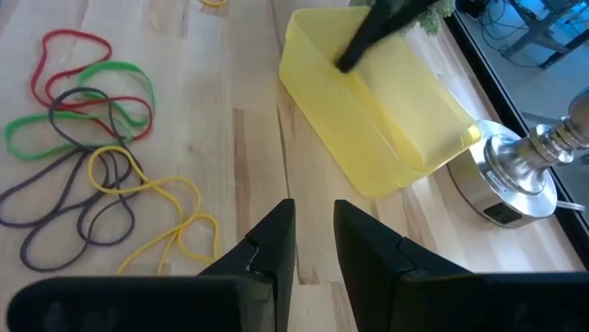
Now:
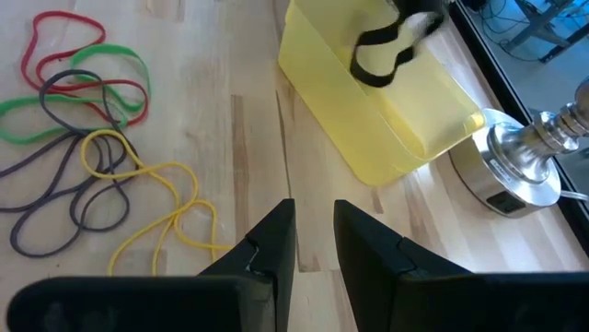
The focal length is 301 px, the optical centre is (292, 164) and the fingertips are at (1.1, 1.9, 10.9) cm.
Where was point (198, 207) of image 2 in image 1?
[201, 221]
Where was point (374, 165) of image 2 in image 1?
[372, 178]
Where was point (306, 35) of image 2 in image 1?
[305, 50]
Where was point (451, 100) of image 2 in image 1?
[448, 113]
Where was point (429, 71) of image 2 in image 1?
[426, 85]
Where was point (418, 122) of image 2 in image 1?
[416, 135]
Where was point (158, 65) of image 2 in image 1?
[162, 81]
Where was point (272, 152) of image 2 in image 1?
[273, 165]
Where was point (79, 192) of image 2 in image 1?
[86, 207]
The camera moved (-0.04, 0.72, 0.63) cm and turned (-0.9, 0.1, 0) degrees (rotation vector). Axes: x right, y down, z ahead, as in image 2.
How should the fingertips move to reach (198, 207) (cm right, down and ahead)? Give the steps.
Match in image 1: (201, 221)
Lens distortion: small
Corrected for the turn = (201, 221) rotated by (0.9, -0.1, 0) degrees = (201, 216)
Disparity in y = 216 - 207 = 9 px, too small to triangulate
Depth by eye ≈ 20.7 cm
Right of the camera = (x - centre x) × depth / focal length = (198 - 292) × 20.7 / 301 = -6.5 cm
Down from the camera = (y - centre y) × depth / focal length = (207 - 164) × 20.7 / 301 = 3.0 cm
Offset = (right, down, depth) - fingertips = (-6.5, 3.0, 20.7) - (1.1, 1.9, 10.9) = (-7.6, 1.1, 9.8) cm
If I closed now, would that point be between the fingertips? no
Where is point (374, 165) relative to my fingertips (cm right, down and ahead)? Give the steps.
Match in image 1: (372, 178)
Lens distortion: small
Corrected for the turn = (372, 178) rotated by (0.9, -0.1, 0) degrees = (371, 173)
Disparity in y = 173 - 165 = 8 px, too small to triangulate
Depth by eye ≈ 24.7 cm
Right of the camera = (x - centre x) × depth / focal length = (374 - 292) × 24.7 / 301 = 6.7 cm
Down from the camera = (y - centre y) × depth / focal length = (165 - 164) × 24.7 / 301 = 0.1 cm
Offset = (right, down, depth) - fingertips = (6.7, 0.1, 24.7) - (1.1, 1.9, 10.9) = (5.6, -1.8, 13.8) cm
If I closed now, would that point be between the fingertips? no
